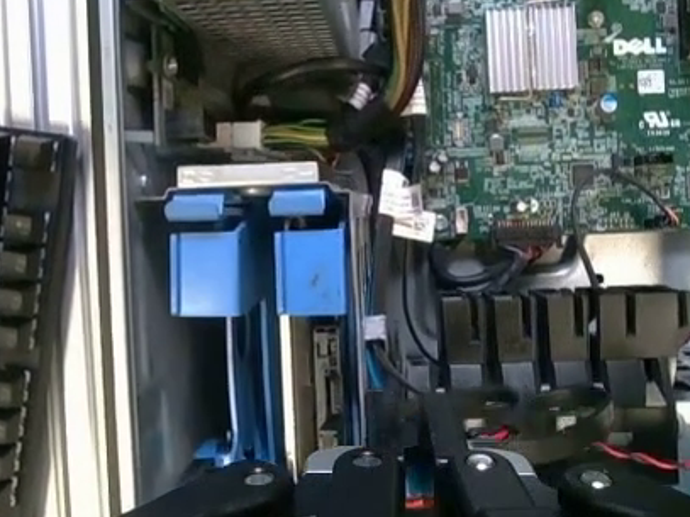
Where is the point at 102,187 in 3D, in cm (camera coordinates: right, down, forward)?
(-7.2, -2.1, 19.9)

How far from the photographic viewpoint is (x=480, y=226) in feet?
1.12

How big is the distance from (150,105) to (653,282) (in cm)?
26.5

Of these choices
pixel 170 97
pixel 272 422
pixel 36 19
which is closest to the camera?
pixel 170 97

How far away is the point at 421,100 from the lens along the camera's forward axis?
0.29 metres

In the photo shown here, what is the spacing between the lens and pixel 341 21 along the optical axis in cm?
23.5

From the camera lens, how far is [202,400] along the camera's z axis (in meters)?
0.28

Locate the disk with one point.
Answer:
(411, 483)

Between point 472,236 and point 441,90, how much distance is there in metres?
0.08

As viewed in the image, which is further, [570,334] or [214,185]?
[570,334]

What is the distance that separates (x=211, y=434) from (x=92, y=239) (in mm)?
159

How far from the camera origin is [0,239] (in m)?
0.35

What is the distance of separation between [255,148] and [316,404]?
4.07 inches

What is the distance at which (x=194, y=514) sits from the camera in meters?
0.09

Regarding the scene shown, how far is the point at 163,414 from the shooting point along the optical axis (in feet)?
0.78

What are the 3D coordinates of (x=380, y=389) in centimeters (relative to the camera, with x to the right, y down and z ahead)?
(1.4, 5.1, 26.9)

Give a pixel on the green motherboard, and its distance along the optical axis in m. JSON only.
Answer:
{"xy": [580, 50], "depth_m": 0.329}

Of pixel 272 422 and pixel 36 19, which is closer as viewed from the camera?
pixel 272 422

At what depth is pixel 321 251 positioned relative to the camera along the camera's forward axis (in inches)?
8.18
